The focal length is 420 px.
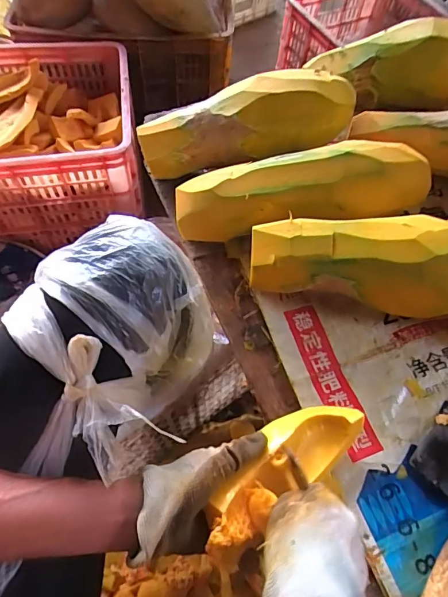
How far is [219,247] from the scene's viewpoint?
0.56 m

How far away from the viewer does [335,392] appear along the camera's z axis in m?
0.47

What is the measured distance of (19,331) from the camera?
33.9 centimetres

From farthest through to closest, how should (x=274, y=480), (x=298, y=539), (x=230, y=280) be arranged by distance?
(x=230, y=280)
(x=274, y=480)
(x=298, y=539)

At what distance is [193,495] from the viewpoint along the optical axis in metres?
0.34

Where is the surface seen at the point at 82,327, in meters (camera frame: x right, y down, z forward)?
(-0.113, 0.023, 0.337)

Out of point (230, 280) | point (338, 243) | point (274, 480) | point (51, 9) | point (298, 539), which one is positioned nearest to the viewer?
point (298, 539)

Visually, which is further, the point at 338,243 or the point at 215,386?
the point at 215,386

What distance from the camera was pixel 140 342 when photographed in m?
0.37

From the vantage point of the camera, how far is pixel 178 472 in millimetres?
350

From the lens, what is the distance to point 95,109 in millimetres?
967

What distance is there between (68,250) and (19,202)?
567mm

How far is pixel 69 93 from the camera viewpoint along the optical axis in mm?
967

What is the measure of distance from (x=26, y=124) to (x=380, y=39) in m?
0.68

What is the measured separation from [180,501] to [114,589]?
1.229 feet

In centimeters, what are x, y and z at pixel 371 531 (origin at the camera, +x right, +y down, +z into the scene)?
(14.3, 22.5, 40.7)

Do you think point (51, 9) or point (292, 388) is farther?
point (51, 9)

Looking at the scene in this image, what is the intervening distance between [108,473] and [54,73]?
0.95m

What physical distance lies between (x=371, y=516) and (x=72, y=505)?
0.28 metres

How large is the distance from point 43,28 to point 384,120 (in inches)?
30.66

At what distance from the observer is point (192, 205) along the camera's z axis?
0.51 meters

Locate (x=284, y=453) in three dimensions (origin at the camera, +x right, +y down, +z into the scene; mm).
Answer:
(56, 146, 396)

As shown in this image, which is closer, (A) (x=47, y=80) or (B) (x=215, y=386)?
(B) (x=215, y=386)
